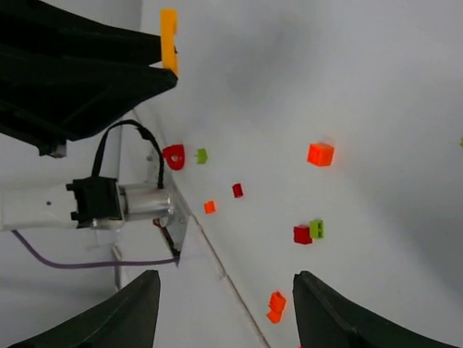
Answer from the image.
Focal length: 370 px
the orange lego located at x=320, y=151 grip opening: 20 millimetres
range to the orange lego located at x=320, y=151: 303 millimetres
